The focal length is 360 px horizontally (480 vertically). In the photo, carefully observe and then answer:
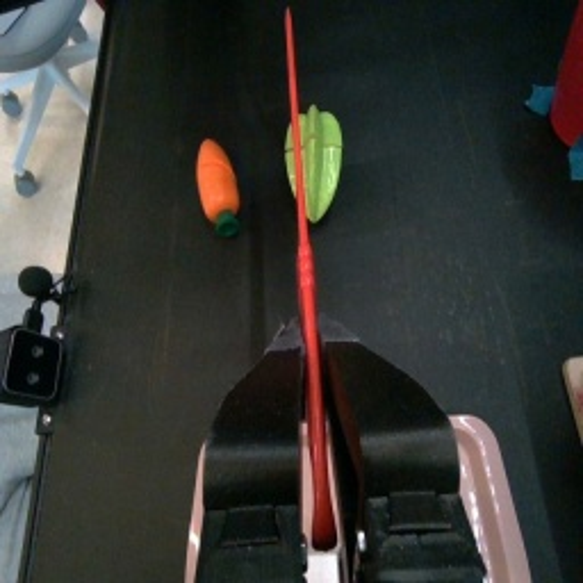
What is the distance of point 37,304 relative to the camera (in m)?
0.32

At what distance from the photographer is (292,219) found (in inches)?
13.12

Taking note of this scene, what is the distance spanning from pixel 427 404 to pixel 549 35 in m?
0.41

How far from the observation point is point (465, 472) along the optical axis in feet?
0.81

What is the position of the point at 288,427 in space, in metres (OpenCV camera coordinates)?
(-0.001, 0.022, 0.076)

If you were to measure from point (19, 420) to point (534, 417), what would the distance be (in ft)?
1.65

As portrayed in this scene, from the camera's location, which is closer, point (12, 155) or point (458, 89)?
point (458, 89)

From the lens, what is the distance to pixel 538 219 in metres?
0.29

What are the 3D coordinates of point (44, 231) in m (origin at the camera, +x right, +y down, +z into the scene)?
(-0.750, -0.132, 1.066)

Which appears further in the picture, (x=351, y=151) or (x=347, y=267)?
(x=351, y=151)

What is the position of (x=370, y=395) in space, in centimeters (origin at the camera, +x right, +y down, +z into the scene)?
(1.8, 1.9, 8.5)

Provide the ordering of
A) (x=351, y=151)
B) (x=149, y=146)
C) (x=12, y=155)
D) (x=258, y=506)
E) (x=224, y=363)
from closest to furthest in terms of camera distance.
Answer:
1. (x=258, y=506)
2. (x=224, y=363)
3. (x=351, y=151)
4. (x=149, y=146)
5. (x=12, y=155)

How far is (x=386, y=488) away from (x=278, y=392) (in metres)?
0.03

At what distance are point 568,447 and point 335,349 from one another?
0.23m

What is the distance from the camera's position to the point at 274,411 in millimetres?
81

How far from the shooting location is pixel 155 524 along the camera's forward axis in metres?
0.27

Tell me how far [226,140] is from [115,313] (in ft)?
0.56

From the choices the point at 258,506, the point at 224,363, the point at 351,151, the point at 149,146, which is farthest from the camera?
the point at 149,146

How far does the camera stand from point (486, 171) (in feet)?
1.04

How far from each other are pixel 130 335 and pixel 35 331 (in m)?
0.08

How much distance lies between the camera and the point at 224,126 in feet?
1.26

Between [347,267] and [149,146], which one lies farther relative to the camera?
[149,146]

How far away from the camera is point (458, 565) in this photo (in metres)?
0.06
